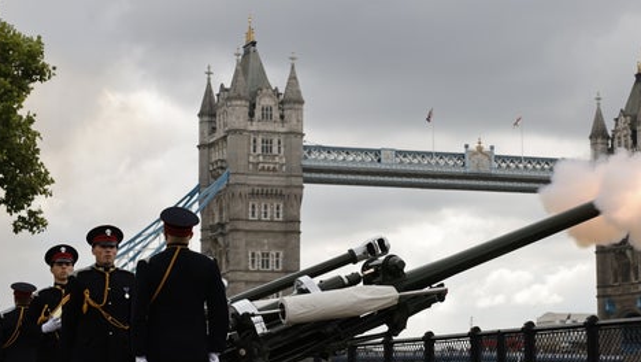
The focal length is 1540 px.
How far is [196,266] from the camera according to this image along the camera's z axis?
9496mm

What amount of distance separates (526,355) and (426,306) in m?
3.63

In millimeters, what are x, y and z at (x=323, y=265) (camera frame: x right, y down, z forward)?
(27, 644, 11797)

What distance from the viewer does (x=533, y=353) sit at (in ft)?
46.5

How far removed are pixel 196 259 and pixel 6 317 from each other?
628 centimetres

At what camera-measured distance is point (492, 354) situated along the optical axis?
15.4 meters

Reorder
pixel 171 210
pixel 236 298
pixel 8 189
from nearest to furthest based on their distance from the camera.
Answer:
1. pixel 171 210
2. pixel 236 298
3. pixel 8 189

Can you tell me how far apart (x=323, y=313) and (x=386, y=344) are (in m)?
7.25

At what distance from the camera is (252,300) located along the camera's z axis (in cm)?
1190

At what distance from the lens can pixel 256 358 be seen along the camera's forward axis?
1023cm

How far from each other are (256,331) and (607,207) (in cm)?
291

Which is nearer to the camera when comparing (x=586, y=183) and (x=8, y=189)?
(x=586, y=183)

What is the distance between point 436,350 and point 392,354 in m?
1.04

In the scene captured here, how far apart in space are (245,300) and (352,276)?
794 millimetres

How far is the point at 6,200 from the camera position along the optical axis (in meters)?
35.0

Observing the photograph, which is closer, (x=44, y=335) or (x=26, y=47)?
(x=44, y=335)

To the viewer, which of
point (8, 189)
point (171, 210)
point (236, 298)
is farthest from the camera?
point (8, 189)

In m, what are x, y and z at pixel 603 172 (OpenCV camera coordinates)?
(2.21, -0.07, 11.97)

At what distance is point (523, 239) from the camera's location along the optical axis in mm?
11228

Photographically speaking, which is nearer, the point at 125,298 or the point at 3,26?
the point at 125,298

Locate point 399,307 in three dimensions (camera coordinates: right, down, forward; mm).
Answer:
(549, 883, 10731)

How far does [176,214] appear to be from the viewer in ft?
31.2

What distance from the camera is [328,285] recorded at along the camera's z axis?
11.1m
